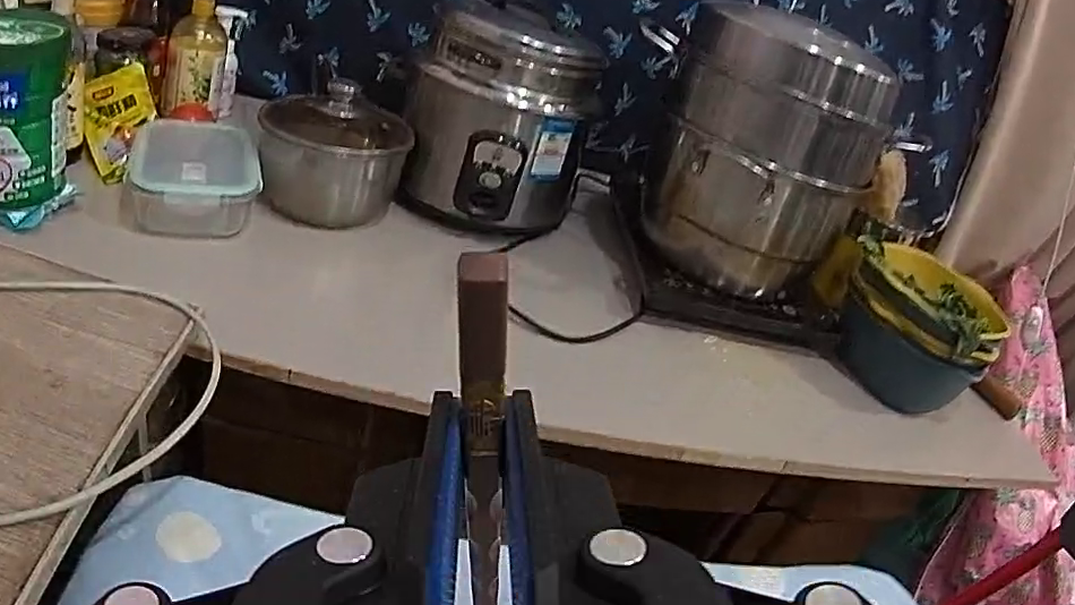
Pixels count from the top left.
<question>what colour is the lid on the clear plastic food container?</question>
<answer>pale green</answer>
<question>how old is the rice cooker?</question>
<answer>I can't tell its age from a photo.</answer>
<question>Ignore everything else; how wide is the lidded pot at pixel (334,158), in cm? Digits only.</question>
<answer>17.2</answer>
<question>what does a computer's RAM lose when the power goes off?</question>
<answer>the data stored in it</answer>
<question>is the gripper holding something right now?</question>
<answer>Yes, it has an object clamped between its jaws.</answer>
